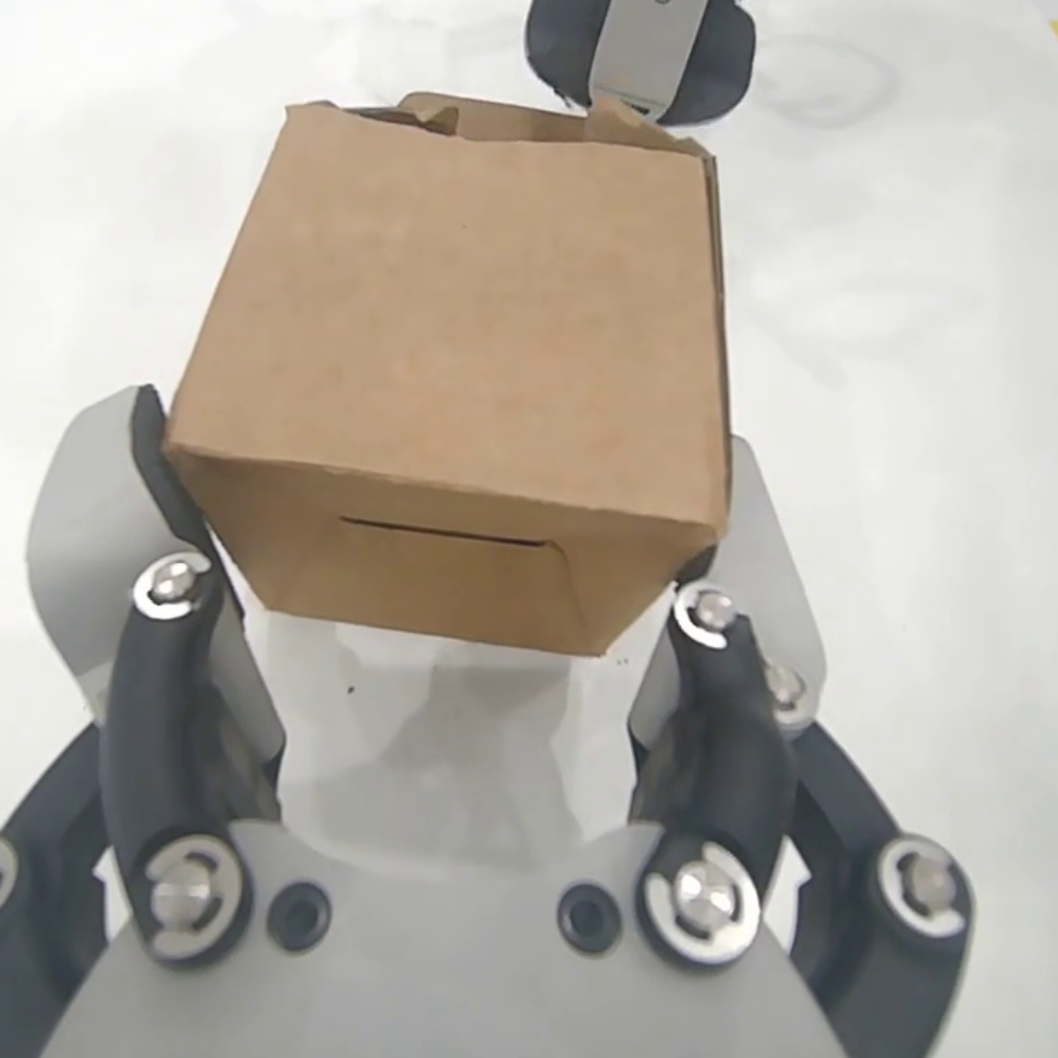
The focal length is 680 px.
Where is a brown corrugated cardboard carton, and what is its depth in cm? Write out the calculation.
Position in the image: (454, 397)
Edges: (192, 354), (725, 388)
Size in the image = sqrt((725 - 192)^2 + (388 - 354)^2) = 534 px
Physical size ≈ 7.5 cm
Depth = focal length * physical size / size in the image = 680 * 7.5 / 534 = 9.6 cm
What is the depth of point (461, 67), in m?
0.268
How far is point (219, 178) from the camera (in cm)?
23.6
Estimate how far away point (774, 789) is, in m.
0.069
